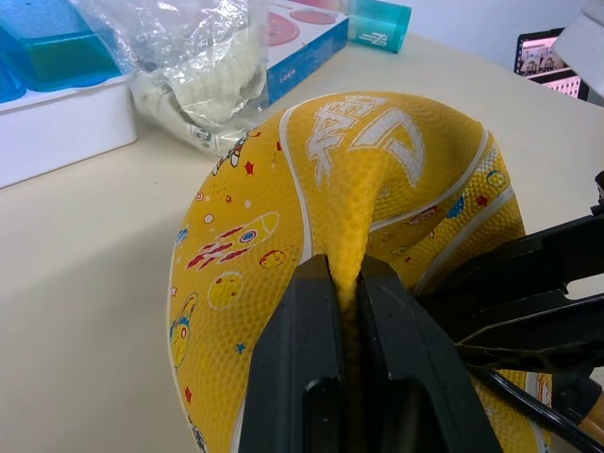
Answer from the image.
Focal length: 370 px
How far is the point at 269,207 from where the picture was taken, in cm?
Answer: 12.9 centimeters
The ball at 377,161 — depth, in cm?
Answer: 8.7 centimeters
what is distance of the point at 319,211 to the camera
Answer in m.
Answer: 0.099 meters
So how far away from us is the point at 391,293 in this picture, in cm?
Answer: 7.3 centimeters
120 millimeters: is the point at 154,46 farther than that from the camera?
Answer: Yes
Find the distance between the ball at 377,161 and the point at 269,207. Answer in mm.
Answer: 52 millimeters
